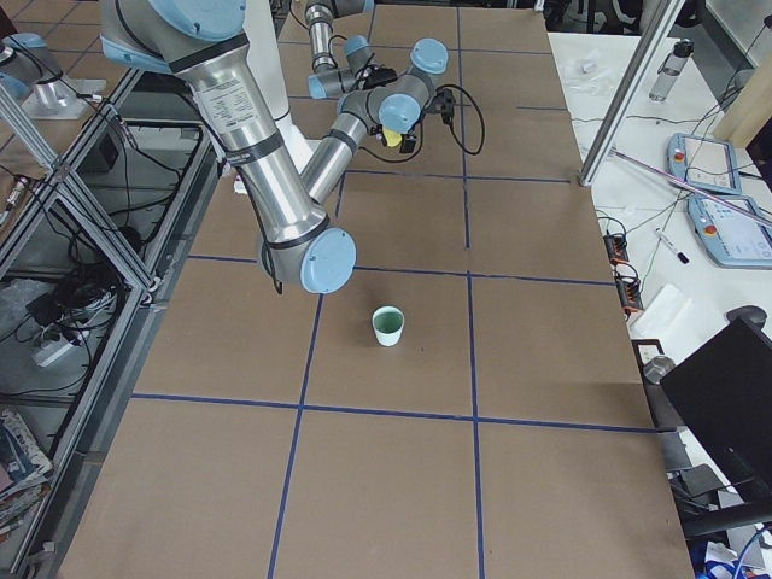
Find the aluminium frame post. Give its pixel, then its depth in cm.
(662, 21), 101.7 cm
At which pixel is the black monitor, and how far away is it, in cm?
(719, 396), 83.9 cm
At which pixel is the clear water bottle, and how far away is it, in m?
(673, 64), 1.814 m
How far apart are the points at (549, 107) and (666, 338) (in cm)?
94.8
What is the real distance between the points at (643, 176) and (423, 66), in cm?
112.2
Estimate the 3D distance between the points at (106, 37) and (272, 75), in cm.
58.2
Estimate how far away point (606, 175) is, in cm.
162.3
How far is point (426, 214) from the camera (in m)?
1.37
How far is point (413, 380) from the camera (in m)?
1.06
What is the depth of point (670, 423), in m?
1.04
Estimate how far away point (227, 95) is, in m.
0.62
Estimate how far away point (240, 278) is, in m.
1.23
